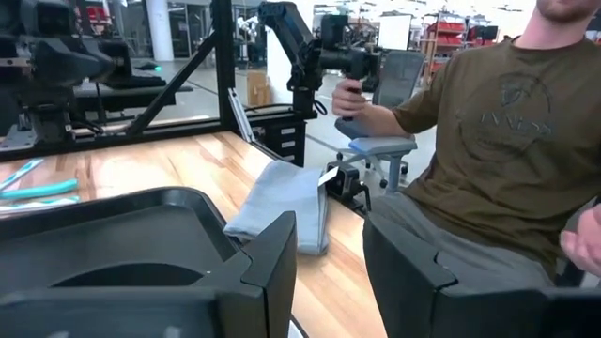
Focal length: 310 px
How far is the person at (497, 141) to the spot at (257, 81), in centimetres? Round it. Around 345 centimetres
How far is the spot at (311, 264) to the spot at (276, 56), in centimetres? Round it. Around 371 centimetres
How far is the spot at (127, 238) to the spot at (451, 166), in centimetres? Round it. Around 59 centimetres
